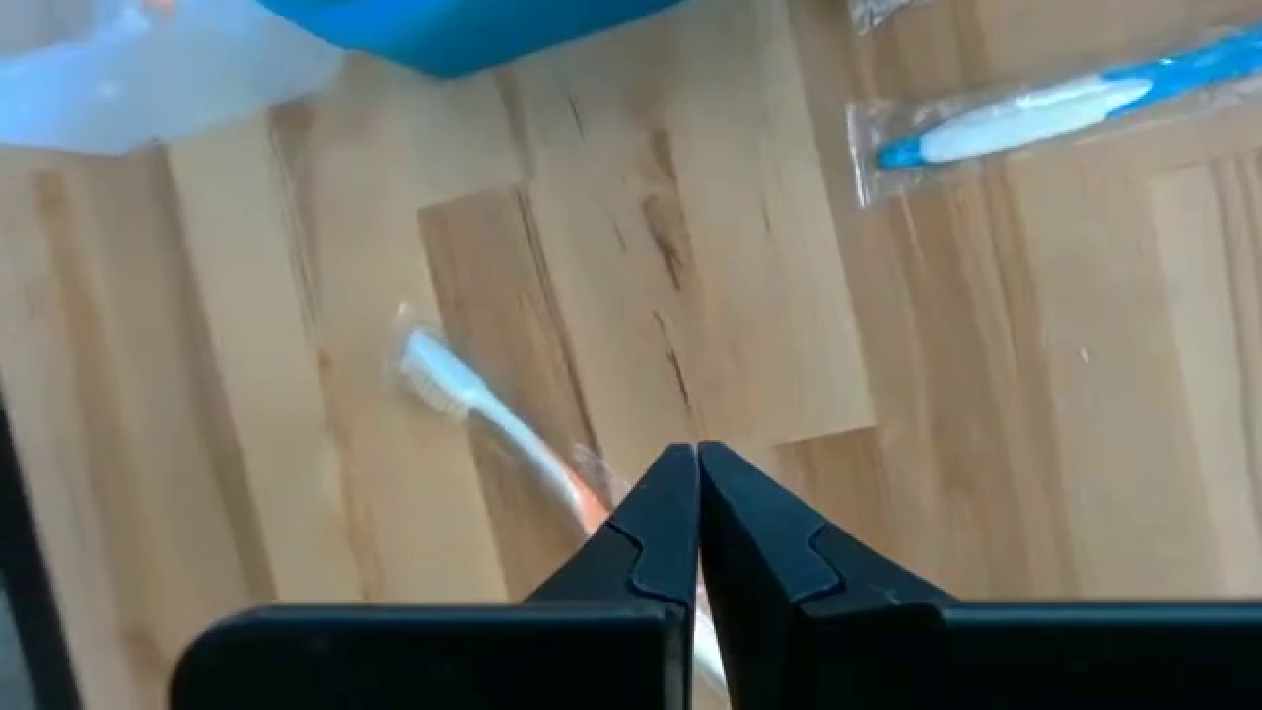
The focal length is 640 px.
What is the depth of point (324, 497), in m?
0.22
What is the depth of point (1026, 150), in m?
0.18
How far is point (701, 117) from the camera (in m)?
0.20
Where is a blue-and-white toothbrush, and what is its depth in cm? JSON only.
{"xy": [1053, 111], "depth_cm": 17.8}
